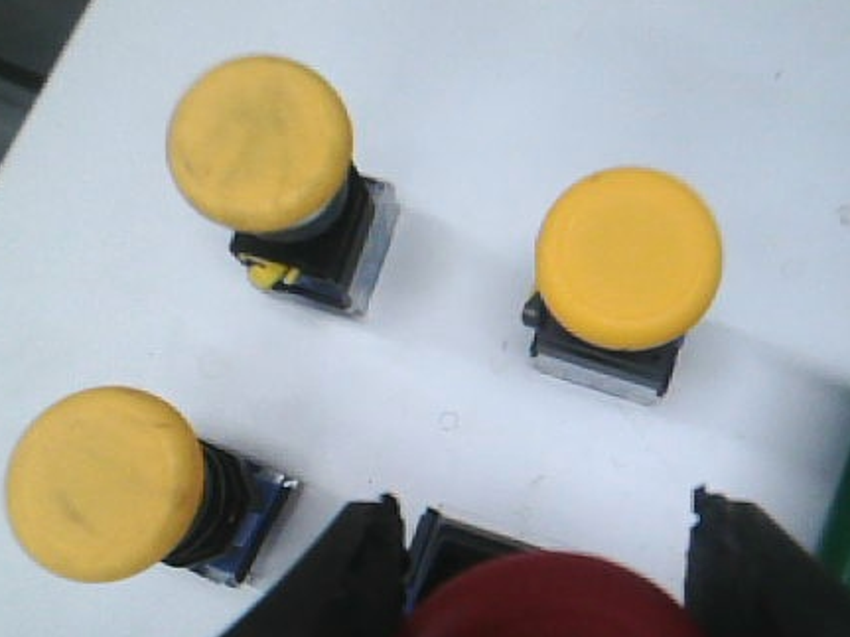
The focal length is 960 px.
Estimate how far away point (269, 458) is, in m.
0.26
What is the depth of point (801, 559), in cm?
10.5
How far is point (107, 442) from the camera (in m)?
0.19
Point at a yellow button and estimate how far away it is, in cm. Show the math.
Location: (630, 239)
Edge pixels: (537, 259), (720, 259)
Apparent span = 720 − 537 = 183 px
Actual span ≈ 3.7 cm
Distance = focal length × actual span / apparent span = 960 × 3.7 / 183 = 19.4 cm
